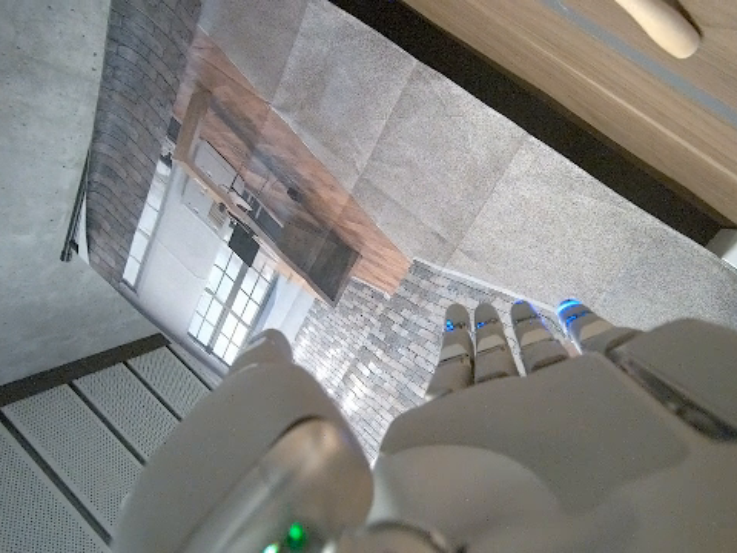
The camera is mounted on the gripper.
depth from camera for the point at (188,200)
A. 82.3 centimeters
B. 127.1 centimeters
A.

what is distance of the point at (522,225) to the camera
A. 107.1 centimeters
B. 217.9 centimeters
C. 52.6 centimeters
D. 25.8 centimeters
C.

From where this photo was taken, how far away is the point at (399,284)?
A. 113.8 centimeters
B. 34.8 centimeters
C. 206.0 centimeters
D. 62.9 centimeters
D.

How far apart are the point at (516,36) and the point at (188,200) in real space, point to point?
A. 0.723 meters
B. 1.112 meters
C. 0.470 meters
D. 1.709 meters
A.

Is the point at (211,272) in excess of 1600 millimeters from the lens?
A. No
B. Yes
A.

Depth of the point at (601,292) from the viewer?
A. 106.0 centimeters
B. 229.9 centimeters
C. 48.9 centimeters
C.

